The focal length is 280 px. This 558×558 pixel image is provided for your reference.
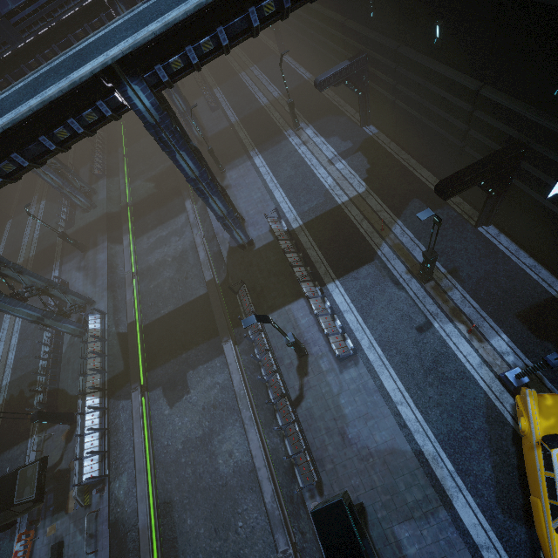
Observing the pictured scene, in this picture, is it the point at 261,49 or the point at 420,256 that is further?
the point at 261,49

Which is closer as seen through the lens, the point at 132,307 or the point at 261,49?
the point at 132,307

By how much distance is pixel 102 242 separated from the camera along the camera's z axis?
25.8 meters

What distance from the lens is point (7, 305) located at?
16.2 meters

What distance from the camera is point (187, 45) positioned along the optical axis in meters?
10.3

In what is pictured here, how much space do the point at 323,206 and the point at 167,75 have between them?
38.3 ft

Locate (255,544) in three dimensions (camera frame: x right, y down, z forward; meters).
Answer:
(-1.09, 12.03, 12.64)

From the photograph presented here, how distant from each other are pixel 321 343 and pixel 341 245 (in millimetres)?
6313

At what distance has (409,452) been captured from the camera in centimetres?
1157

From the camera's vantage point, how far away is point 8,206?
3594 cm

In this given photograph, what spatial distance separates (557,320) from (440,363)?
5149 millimetres

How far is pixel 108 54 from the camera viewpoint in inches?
384

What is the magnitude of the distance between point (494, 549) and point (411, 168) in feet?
61.9

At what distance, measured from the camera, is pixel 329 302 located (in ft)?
51.8

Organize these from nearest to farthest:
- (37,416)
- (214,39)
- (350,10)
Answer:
(214,39)
(37,416)
(350,10)

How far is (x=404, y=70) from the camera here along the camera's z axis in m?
15.6

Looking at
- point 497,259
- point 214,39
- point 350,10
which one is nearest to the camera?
point 214,39

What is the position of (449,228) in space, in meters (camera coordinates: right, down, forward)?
(9.55, -2.81, 15.63)

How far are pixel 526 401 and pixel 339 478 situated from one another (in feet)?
25.4

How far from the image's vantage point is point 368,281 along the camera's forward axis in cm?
1570

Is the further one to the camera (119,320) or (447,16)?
(119,320)

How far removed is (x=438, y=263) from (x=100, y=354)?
2169 centimetres

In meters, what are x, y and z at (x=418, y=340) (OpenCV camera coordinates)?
(6.74, 2.96, 13.45)
